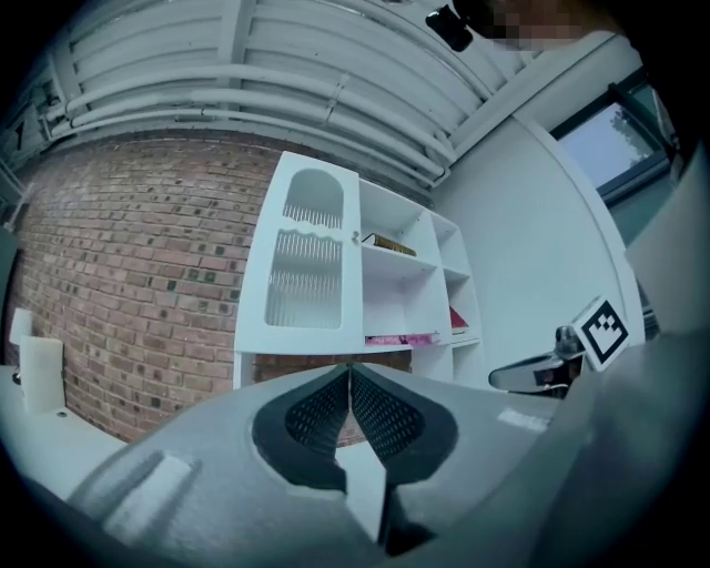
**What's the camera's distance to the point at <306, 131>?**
approx. 34.5 in

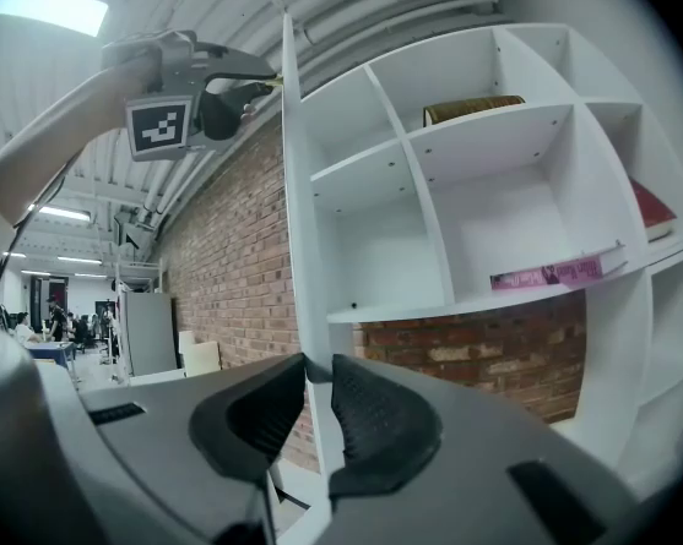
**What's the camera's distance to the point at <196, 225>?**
approx. 56.0 in

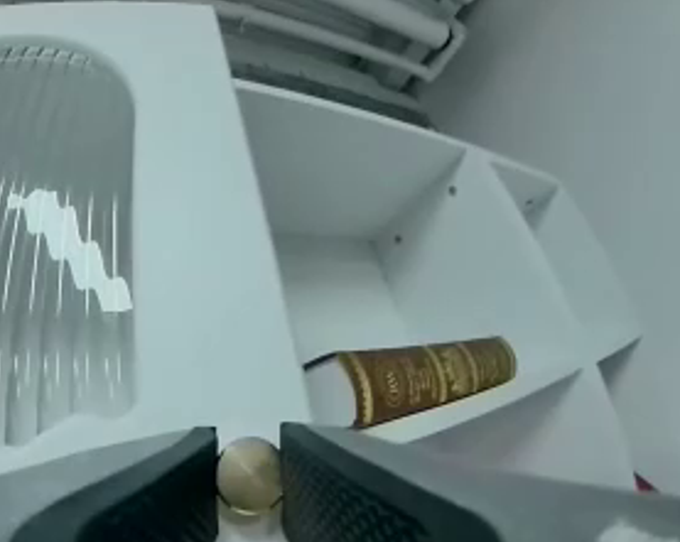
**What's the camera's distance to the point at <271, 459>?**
approx. 4.4 in

